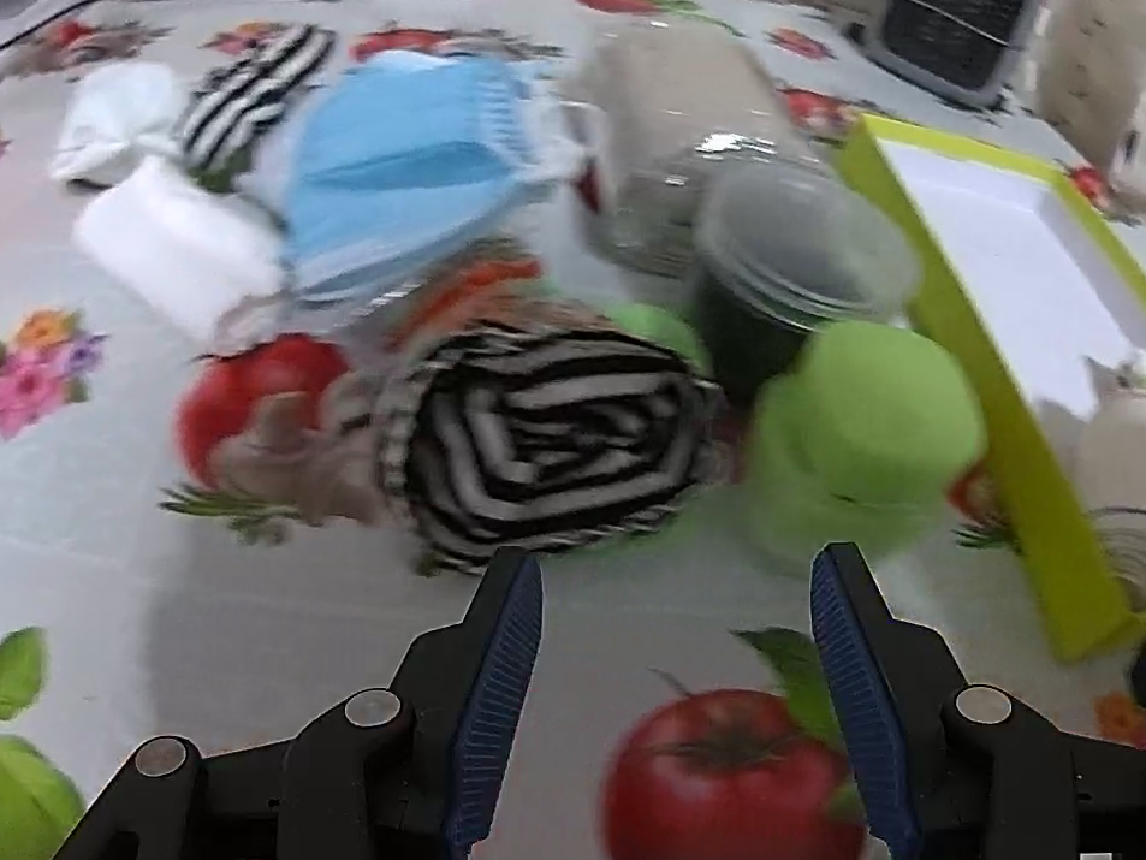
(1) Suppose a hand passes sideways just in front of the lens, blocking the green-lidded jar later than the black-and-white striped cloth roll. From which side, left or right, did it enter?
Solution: left
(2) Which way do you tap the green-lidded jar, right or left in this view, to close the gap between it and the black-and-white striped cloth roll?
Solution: left
